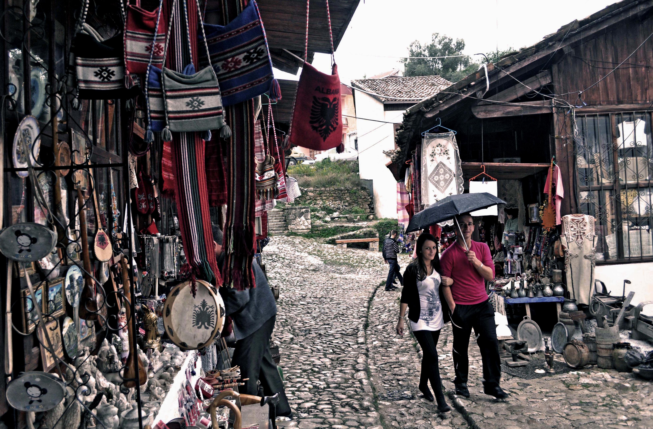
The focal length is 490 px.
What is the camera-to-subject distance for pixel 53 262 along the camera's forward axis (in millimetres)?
2559

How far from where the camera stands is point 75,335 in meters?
2.84

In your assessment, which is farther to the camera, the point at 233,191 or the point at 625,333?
the point at 625,333

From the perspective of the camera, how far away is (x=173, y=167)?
92.0 inches

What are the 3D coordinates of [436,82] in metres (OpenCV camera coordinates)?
(7.33, -8.78, 32.47)

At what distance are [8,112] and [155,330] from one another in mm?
2383

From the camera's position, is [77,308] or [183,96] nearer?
[183,96]

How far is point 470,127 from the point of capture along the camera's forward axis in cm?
981

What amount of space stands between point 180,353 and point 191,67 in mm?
2726

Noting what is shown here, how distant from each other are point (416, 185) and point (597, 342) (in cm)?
434

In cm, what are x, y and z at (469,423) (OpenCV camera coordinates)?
(145, 212, 494)

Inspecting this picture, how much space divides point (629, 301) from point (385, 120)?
965 inches

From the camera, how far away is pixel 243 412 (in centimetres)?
384

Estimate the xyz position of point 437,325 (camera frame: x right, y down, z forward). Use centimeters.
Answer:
(121, 122, 534)

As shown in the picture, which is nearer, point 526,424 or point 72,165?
point 72,165

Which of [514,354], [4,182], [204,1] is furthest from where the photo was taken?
[514,354]

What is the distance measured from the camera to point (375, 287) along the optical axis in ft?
47.8

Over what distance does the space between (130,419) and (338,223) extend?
2604 cm

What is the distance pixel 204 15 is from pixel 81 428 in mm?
2250

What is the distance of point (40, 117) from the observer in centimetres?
256

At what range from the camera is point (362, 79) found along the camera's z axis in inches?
1299

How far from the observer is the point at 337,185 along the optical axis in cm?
3334

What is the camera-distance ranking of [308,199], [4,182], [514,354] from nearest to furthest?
[4,182] → [514,354] → [308,199]
